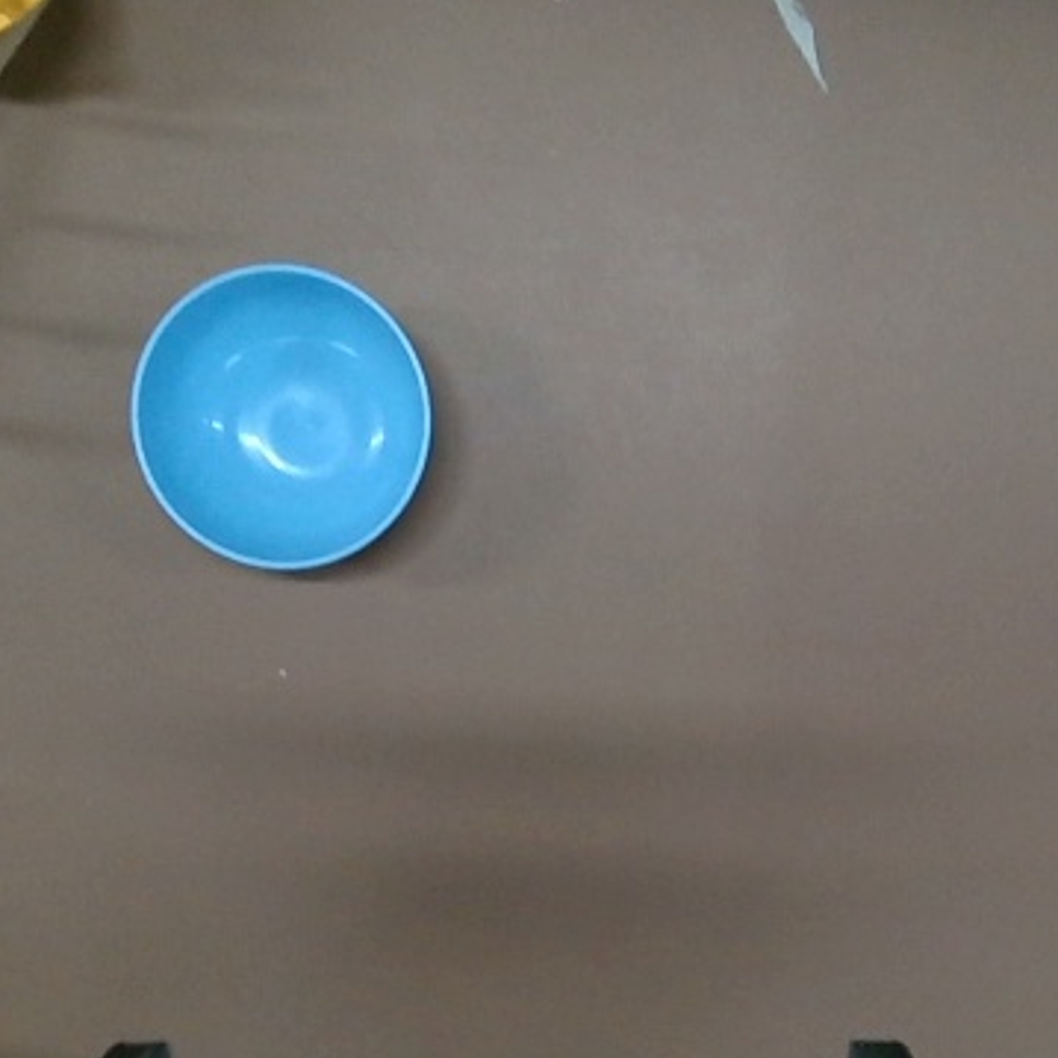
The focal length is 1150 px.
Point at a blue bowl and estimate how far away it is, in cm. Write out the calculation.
Position in the image: (278, 387)
Edge pixels: (279, 266), (279, 567)
Span in pixels = 567 − 266 = 301 px
Actual span ≈ 13.6 cm
Depth = focal length × actual span ÷ span in pixels = 1150 × 13.6 ÷ 301 = 52.0 cm
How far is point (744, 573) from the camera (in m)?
0.571
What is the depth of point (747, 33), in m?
0.538
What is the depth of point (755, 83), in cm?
54.1
